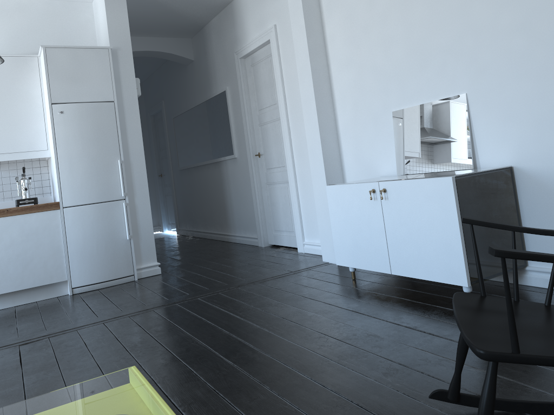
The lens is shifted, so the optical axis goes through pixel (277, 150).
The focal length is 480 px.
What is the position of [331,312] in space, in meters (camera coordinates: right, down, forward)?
(0.33, 0.98, 2.88)

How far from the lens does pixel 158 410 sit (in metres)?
7.65

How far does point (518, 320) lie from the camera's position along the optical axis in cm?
135

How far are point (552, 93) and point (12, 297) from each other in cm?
453

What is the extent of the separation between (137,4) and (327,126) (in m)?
2.96

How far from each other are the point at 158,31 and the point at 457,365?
244 inches

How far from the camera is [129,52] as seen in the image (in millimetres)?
5010

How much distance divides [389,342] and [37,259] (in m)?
3.39

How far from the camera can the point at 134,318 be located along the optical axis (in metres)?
3.33

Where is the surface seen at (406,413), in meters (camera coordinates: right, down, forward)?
(0.45, 0.90, 1.64)

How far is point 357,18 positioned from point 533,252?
3.22 metres

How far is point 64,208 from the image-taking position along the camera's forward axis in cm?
448

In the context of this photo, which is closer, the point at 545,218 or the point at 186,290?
the point at 545,218

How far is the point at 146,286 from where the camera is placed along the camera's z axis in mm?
4363

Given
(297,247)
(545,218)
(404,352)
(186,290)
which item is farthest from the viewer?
(297,247)

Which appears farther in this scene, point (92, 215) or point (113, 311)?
point (92, 215)

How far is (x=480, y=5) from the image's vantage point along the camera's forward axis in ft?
9.91

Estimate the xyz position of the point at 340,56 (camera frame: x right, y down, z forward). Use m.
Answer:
(0.57, -0.84, 4.26)

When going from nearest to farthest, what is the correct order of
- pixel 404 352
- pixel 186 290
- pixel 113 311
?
pixel 404 352 → pixel 113 311 → pixel 186 290

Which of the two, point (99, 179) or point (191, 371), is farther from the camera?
point (99, 179)

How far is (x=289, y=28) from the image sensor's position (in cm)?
493

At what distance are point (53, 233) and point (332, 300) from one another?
109 inches

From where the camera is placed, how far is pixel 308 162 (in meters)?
4.86
